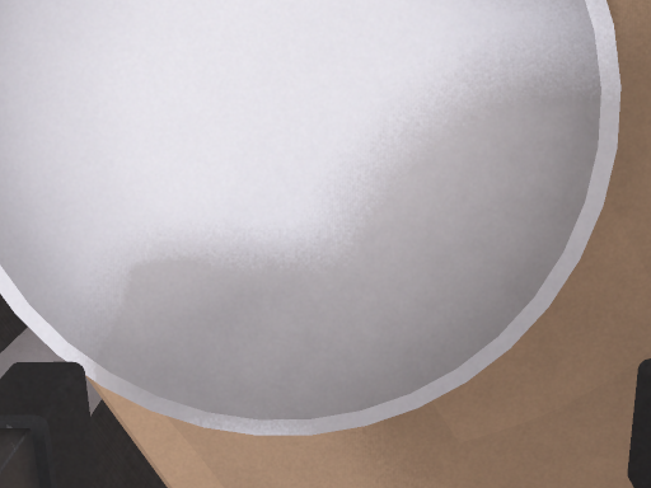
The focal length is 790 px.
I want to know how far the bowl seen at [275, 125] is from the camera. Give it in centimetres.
About 15 cm
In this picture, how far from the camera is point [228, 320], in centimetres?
About 15 cm
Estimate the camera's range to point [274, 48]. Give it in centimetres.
About 14 cm
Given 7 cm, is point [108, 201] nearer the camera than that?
No
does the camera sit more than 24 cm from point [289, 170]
No
